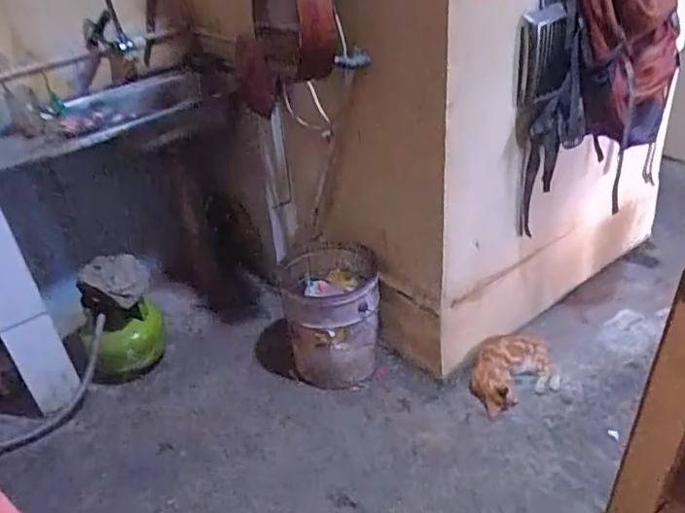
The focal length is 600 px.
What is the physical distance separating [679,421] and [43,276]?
168.6cm

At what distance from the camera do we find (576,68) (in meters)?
1.604

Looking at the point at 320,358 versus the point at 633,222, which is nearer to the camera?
the point at 320,358

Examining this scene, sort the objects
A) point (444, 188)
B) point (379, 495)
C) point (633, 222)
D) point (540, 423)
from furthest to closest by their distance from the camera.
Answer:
point (633, 222) > point (444, 188) > point (540, 423) > point (379, 495)

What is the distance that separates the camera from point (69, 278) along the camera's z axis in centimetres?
171.4

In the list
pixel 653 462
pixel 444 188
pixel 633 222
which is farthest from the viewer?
pixel 633 222

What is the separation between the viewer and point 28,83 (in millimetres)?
1537

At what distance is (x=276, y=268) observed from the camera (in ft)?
6.095

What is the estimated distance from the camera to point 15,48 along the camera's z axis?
5.045 ft

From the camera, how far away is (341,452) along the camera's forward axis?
1.569m

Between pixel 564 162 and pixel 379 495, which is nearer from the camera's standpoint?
pixel 379 495

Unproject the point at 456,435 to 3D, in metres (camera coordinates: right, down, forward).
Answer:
(0.302, 0.474, 1.592)

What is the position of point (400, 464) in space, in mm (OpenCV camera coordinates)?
(148, 534, 1540)

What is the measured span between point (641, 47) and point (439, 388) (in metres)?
1.050

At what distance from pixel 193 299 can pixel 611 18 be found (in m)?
1.480

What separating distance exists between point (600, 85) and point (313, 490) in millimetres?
1256

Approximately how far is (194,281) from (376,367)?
0.640m

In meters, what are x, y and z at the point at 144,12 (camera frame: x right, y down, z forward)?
(-0.537, -0.663, 1.633)

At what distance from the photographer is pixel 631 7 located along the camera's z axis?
1498mm

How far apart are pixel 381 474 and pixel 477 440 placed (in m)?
0.266

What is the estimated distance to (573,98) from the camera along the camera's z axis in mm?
1592

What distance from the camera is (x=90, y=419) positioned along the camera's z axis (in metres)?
1.645

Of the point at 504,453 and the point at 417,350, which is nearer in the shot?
the point at 504,453
